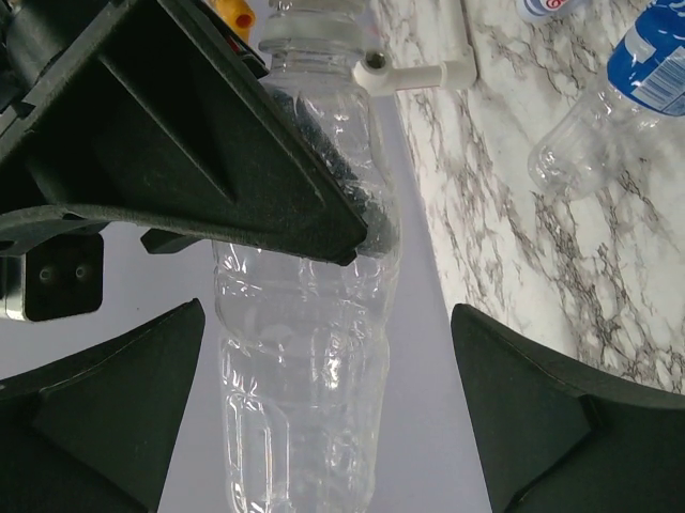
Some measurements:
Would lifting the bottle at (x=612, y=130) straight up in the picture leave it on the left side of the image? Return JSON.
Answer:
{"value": "no"}
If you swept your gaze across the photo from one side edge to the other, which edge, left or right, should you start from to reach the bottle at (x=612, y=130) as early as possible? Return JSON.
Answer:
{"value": "right"}
